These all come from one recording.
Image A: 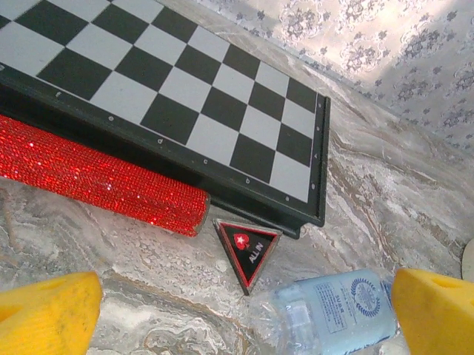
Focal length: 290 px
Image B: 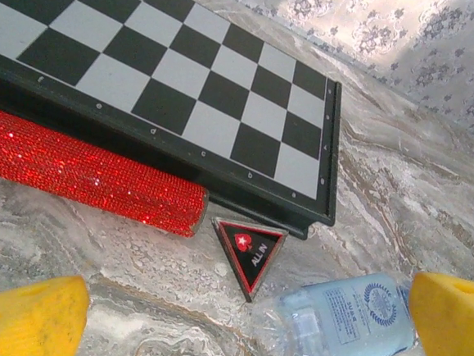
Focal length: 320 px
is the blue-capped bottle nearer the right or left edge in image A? Right
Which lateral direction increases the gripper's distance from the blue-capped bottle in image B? Left
